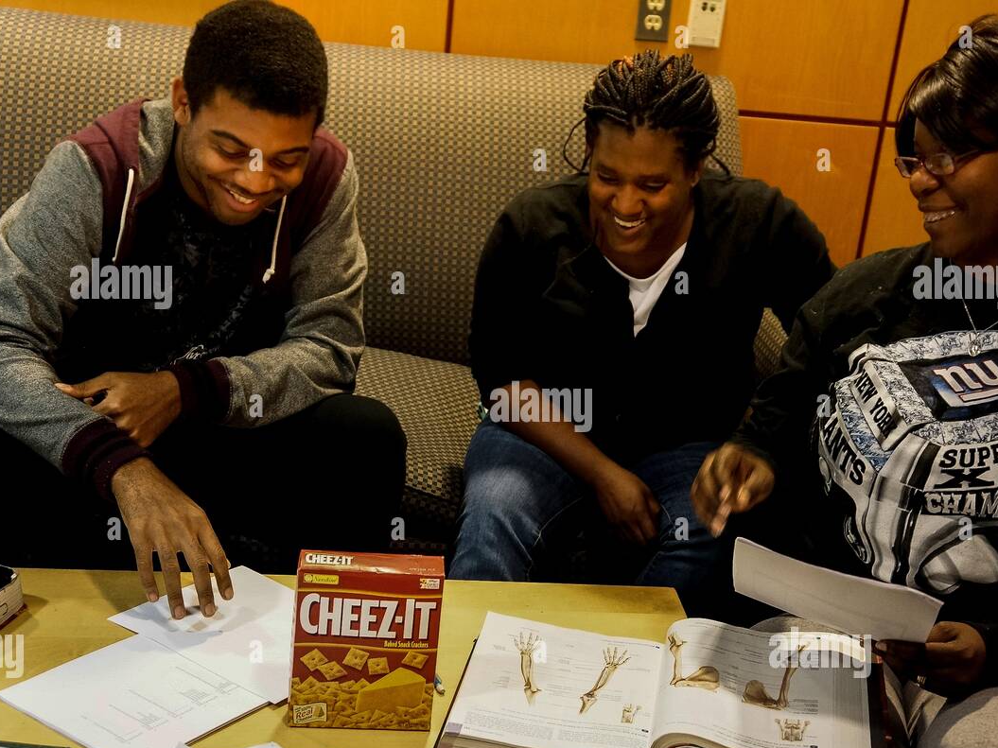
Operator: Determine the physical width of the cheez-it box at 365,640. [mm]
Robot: approx. 152 millimeters
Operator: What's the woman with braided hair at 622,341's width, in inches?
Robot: approx. 16 inches
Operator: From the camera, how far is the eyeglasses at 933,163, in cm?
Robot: approx. 200 centimeters
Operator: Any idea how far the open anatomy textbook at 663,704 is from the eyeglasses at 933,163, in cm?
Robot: approx. 72 centimeters
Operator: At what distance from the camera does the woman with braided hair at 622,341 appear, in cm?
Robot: approx. 245 centimeters
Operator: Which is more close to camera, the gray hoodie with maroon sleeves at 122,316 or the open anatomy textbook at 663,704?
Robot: the open anatomy textbook
